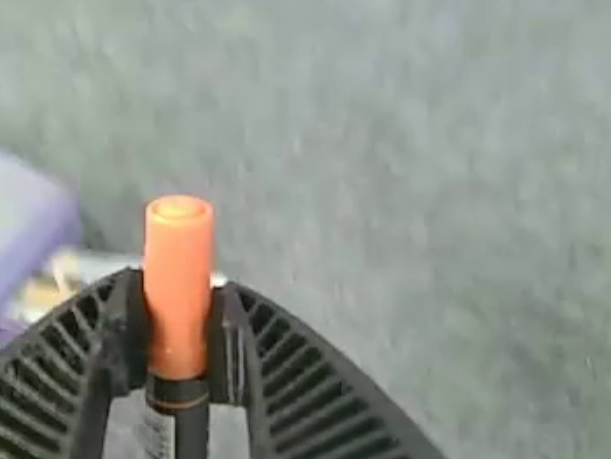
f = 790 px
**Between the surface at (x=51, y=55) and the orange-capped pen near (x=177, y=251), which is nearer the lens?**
The orange-capped pen near (x=177, y=251)

